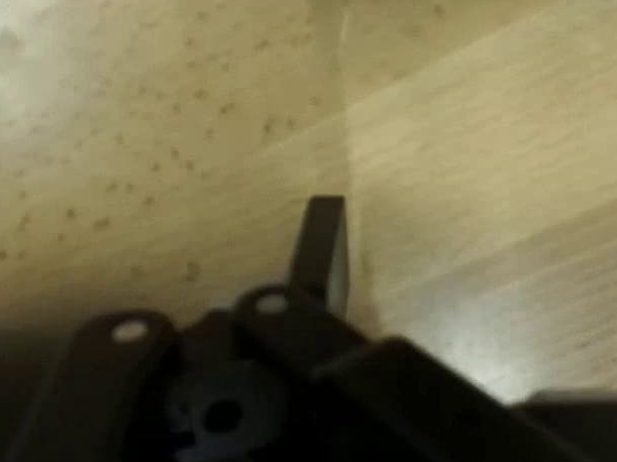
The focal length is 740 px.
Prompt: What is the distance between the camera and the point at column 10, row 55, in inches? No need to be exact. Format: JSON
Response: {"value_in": 7}

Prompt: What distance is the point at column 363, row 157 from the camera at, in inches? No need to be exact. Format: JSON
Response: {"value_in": 6}

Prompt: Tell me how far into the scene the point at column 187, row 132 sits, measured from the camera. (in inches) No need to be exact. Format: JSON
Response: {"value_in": 7}

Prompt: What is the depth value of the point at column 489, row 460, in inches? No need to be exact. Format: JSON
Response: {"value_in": 3}

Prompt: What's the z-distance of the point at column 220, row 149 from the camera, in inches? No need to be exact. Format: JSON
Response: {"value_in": 7}

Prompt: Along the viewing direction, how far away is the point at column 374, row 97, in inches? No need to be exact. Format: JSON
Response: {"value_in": 6}

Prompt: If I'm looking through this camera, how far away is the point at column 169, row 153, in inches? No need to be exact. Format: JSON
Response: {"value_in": 7}

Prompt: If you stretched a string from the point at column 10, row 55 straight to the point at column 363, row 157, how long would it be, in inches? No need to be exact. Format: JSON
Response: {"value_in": 3}

